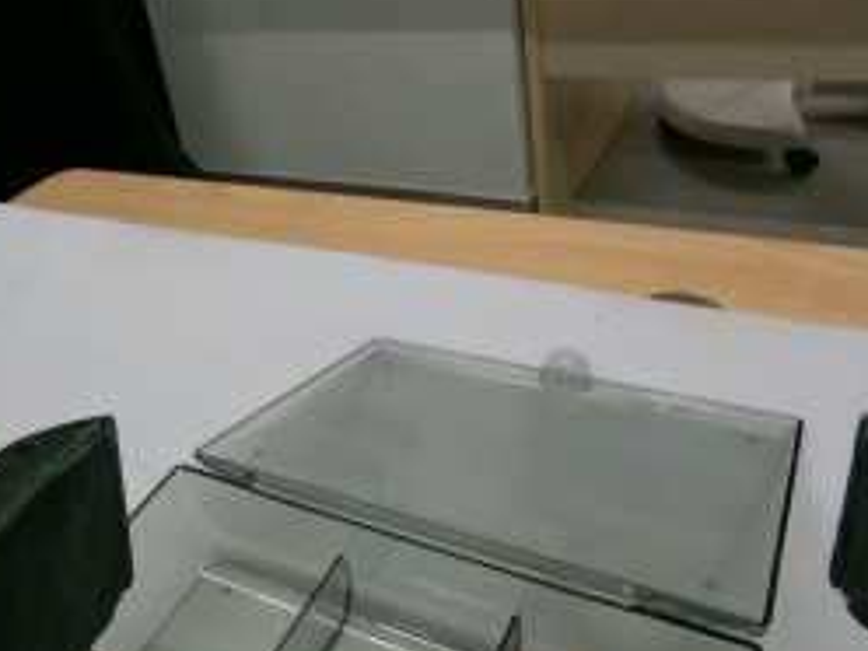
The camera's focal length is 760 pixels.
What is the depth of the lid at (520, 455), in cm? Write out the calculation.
True span ≈ 20.1 cm
Edge pixels: (296, 389), (783, 534)
Apparent span = √((783 − 296)² + (534 − 389)²) = 508 px
Depth = focal length × true span / apparent span = 760 × 20.1 / 508 = 30.1 cm
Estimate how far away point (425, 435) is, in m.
0.31
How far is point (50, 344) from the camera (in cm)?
41.1
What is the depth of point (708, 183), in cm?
162.3
